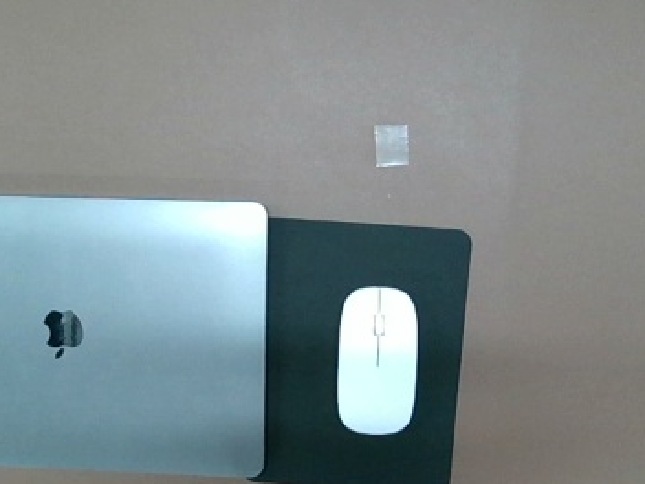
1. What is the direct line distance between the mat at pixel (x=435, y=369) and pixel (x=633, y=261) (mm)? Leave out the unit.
167
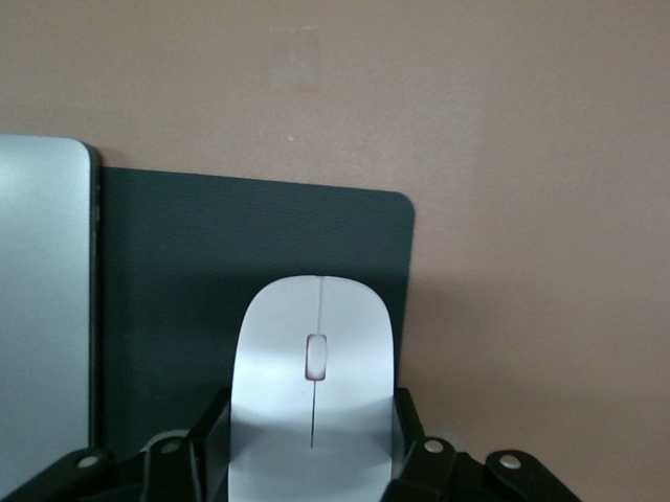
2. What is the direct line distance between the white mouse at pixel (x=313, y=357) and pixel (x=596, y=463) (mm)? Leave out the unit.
175
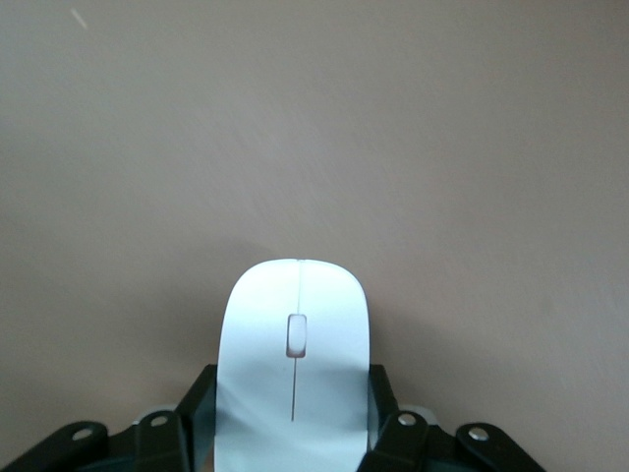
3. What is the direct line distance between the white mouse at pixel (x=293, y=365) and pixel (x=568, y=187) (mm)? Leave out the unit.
169
